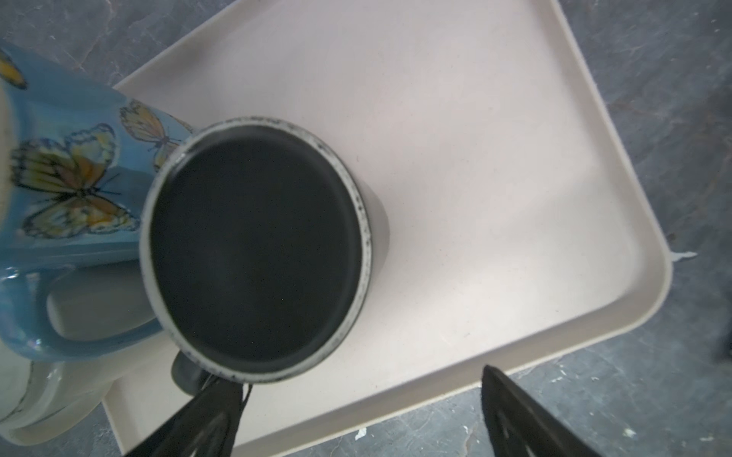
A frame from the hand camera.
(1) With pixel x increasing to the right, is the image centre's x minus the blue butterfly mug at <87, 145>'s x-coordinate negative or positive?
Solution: positive
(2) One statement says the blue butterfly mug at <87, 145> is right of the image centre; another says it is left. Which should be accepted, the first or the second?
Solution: the second
